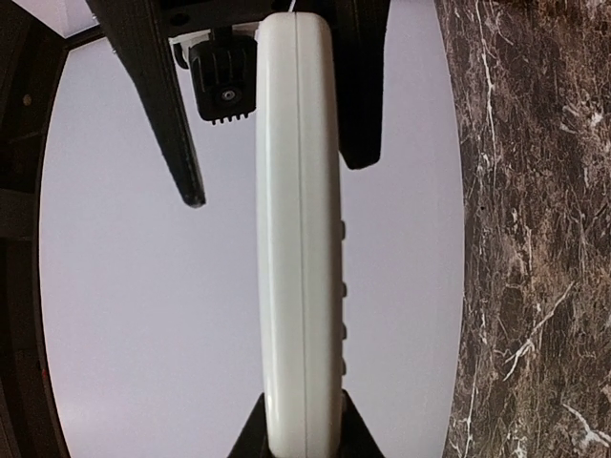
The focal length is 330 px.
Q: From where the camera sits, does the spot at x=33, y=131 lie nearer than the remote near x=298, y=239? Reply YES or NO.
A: NO.
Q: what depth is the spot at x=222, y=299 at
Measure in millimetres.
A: 576 mm from the camera.
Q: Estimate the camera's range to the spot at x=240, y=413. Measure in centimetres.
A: 56.1 cm from the camera.
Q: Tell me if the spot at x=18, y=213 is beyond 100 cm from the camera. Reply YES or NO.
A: YES.
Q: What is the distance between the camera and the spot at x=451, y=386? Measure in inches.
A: Roughly 19.7 in from the viewpoint.
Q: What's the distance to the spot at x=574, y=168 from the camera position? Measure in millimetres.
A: 200 mm from the camera.
